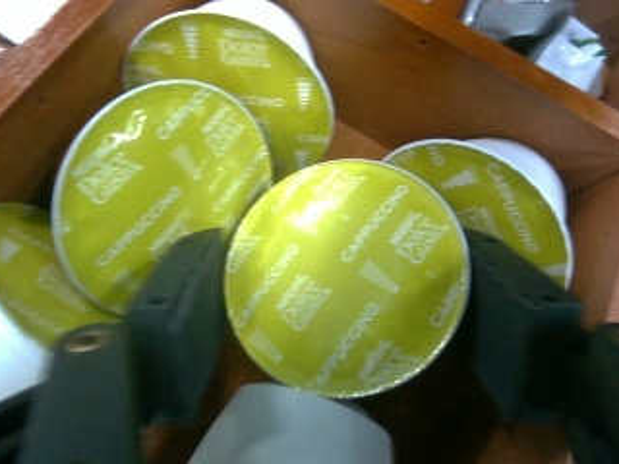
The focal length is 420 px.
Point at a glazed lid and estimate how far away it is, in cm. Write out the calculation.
Position in the image: (349, 265)
Edges: (225, 279), (469, 279)
Apparent size = 469 - 225 = 244 px
True size: about 4.7 cm
Distance from the camera = focal length * true size / apparent size = 420 * 4.7 / 244 = 8.1 cm
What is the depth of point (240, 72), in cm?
9.6
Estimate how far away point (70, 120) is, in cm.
9.2
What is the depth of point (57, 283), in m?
0.080
